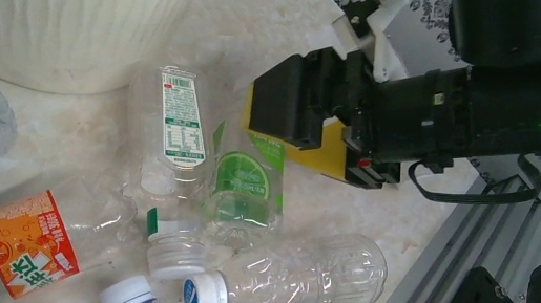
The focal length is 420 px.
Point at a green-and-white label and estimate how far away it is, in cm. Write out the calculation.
Location: (183, 136)
Edge pixels: (164, 120), (199, 119)
Size in the image = √((199 − 164)² + (120 − 119)²) = 35 px
Physical size ≈ 2.7 cm
Distance from the camera = focal length × physical size / size in the image = 420 × 2.7 / 35 = 32.4 cm
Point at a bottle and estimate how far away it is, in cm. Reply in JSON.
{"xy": [286, 283], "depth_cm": 28.8}
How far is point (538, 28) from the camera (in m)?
0.200
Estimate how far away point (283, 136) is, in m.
0.269
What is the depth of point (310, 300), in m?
0.295
